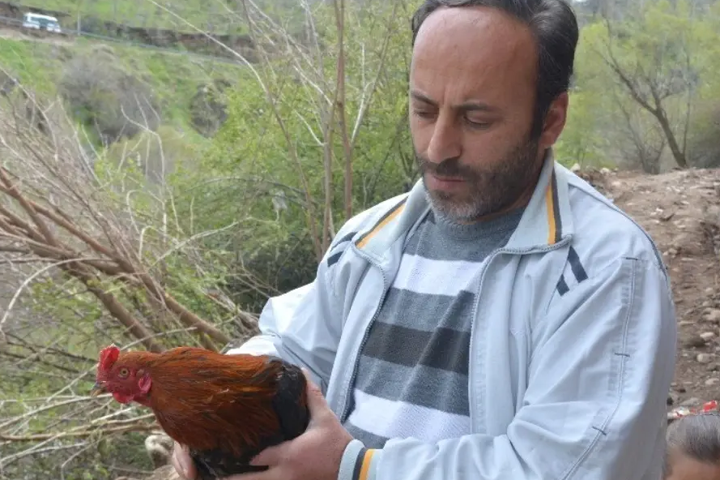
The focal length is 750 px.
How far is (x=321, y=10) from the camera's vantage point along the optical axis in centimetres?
708

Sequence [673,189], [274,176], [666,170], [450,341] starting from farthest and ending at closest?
[666,170], [673,189], [274,176], [450,341]

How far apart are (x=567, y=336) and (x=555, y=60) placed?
571mm

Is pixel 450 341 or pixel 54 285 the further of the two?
pixel 54 285

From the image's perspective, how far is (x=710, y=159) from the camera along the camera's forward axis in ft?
57.0

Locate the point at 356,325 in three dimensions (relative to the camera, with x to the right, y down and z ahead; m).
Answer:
(-0.01, 0.18, 1.59)

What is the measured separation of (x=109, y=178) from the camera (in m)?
5.53

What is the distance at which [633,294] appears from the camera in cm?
122

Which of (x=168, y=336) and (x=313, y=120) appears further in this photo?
(x=313, y=120)

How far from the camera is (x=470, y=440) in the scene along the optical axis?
1.21 meters

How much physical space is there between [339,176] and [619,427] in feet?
22.4

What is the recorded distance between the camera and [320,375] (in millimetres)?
1806

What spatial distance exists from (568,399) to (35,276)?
11.3ft

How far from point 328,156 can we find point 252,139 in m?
2.99

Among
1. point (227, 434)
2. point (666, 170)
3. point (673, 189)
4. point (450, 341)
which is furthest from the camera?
point (666, 170)

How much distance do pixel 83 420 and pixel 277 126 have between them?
12.5ft

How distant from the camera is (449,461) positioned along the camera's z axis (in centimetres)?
120

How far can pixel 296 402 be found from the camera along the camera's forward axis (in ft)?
5.54

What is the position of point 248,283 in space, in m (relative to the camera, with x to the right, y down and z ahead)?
(-1.01, 0.39, 6.76)

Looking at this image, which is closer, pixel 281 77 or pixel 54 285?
pixel 54 285

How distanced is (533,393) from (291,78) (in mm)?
5530

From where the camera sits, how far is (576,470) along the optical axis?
1122mm

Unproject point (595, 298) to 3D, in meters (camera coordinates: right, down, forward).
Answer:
(0.39, 0.10, 1.22)
